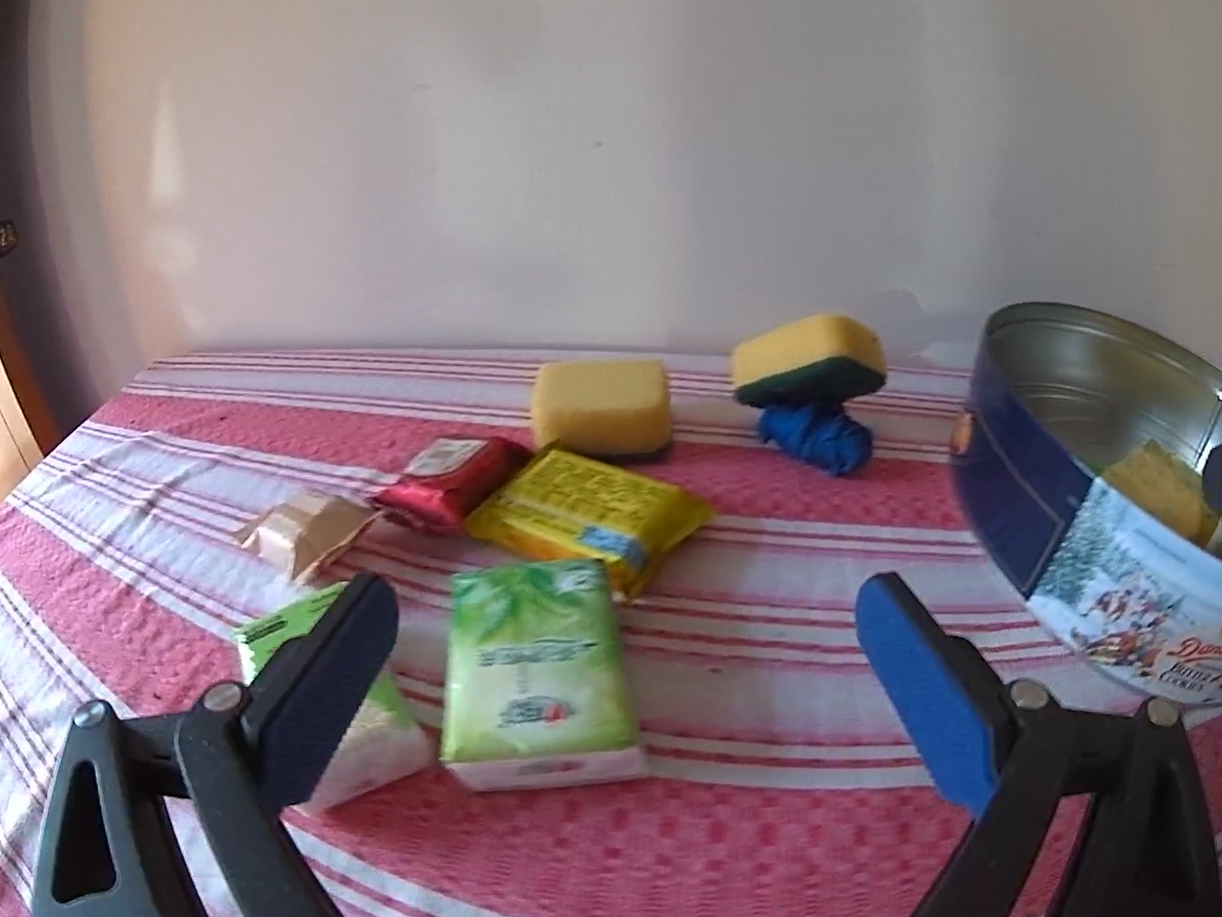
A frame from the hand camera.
Does the striped cloth seen at <732, 843> lie closer to the camera than the blue cloth wad, or farther from it? Answer: Closer.
camera fixed. does the blue cloth wad move left or right to get centred horizontally? Answer: Left.
Up or down: where is the striped cloth seen at <732, 843> in the image relative to the blue cloth wad? Answer: Down.
Is the width of the blue cloth wad greater than 6.4 cm? Answer: No.
